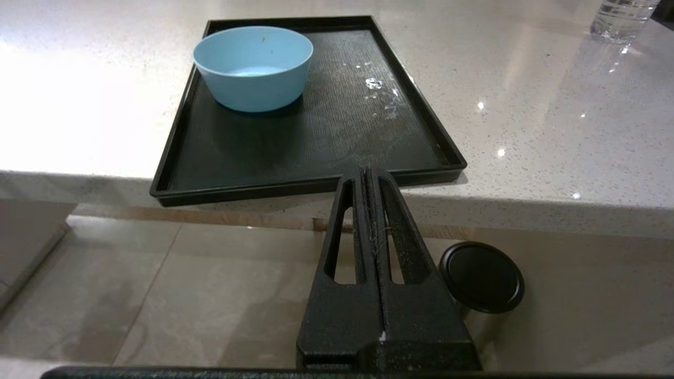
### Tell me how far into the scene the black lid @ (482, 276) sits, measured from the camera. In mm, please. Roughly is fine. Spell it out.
eight hundred thirty-seven millimetres

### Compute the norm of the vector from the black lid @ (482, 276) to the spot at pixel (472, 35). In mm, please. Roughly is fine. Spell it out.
five hundred seventy-seven millimetres

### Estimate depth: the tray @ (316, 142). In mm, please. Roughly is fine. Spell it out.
three hundred nine millimetres

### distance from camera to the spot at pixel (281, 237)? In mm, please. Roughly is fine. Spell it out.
one thousand two hundred ninety-eight millimetres

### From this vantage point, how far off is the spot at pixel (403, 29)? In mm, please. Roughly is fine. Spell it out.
five hundred twenty-three millimetres

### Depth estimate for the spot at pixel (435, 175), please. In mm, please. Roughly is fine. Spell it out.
two hundred seventy-one millimetres

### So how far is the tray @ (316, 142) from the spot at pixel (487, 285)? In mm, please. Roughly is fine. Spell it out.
six hundred ninety-nine millimetres

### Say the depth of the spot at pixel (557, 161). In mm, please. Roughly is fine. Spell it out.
three hundred two millimetres

